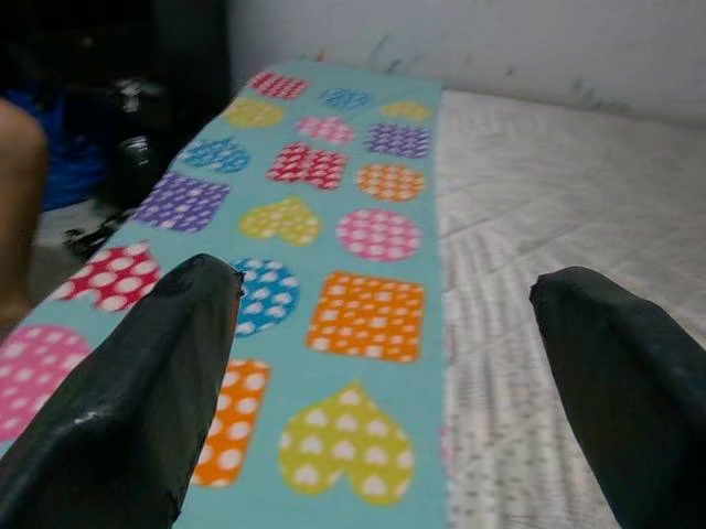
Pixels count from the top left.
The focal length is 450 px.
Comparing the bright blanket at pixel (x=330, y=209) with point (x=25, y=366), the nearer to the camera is point (x=25, y=366).
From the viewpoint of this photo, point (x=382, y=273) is 639 mm away.
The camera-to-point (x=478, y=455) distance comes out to 445 mm.
